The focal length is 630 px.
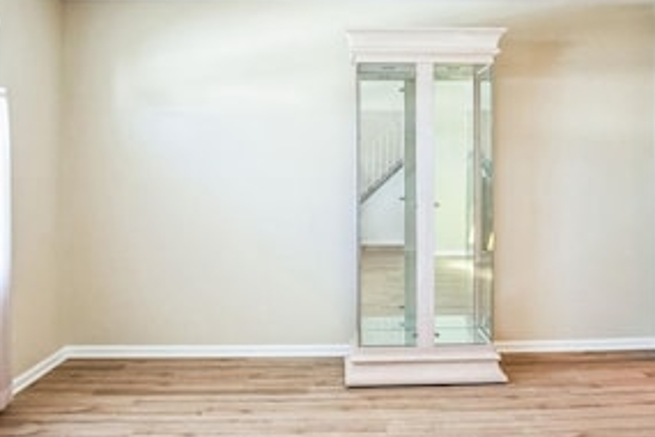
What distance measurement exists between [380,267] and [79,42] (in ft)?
9.02

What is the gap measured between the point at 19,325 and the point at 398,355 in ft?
7.93

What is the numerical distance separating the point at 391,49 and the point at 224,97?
1.37 metres

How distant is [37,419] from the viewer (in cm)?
378

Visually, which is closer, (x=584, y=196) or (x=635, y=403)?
(x=635, y=403)

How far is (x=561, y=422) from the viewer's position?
3397 mm

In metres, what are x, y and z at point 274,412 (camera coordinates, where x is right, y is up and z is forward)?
(-0.27, -1.08, 3.72)

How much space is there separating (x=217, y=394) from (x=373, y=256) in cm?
133

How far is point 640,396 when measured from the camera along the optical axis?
12.1 ft

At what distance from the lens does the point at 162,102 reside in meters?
4.78

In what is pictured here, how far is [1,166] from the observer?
3.83 m

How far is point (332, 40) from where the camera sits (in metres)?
4.67

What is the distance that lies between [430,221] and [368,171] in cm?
56

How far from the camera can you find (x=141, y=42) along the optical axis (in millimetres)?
4767

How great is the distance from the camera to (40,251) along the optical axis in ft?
15.1

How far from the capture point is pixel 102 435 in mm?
3509

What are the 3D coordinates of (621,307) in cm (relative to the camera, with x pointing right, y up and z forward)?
(229, -68, 467)

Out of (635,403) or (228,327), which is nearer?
(635,403)

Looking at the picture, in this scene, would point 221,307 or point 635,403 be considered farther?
point 221,307

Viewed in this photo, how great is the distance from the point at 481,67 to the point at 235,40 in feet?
6.02

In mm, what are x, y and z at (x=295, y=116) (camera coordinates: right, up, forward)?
(-211, 777, 4723)
